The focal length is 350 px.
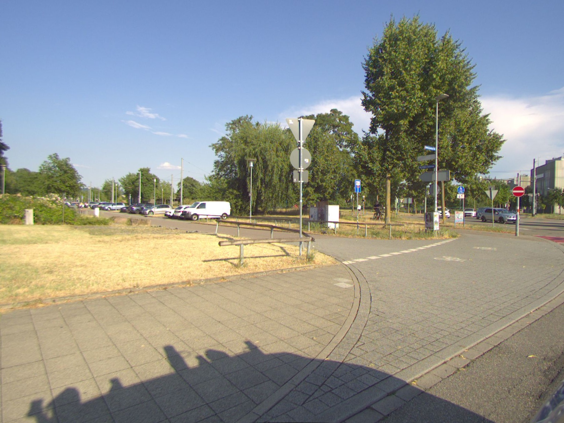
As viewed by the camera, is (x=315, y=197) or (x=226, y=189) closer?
(x=315, y=197)

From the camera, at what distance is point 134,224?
76.0ft

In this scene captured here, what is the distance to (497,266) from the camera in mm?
8587

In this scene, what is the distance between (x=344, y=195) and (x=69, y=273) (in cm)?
6874

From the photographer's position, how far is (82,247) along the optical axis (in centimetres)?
1002

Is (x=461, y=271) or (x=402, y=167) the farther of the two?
(x=402, y=167)

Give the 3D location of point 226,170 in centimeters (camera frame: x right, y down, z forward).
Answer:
(-742, -525, 4711)

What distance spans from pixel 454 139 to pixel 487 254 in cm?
1926

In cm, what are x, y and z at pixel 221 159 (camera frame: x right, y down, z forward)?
(-884, -735, 5161)

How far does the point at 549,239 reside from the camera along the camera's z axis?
16.8 meters

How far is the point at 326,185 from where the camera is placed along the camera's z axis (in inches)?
1435

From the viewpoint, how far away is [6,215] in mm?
19171

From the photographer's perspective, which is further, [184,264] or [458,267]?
[458,267]

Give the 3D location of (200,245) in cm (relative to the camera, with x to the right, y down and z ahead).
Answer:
(-256, 104, 1118)

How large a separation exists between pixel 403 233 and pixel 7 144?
71758 millimetres

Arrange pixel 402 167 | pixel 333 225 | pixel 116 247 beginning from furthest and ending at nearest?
pixel 333 225
pixel 402 167
pixel 116 247

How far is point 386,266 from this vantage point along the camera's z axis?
8.41 meters

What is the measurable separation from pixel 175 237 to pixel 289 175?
95.1 feet

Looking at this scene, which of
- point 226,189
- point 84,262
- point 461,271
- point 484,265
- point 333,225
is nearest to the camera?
point 84,262

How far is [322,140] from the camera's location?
38720 millimetres

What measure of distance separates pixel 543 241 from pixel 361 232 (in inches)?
318

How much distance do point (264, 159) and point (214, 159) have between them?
15.4m

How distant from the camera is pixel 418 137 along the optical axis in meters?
21.0
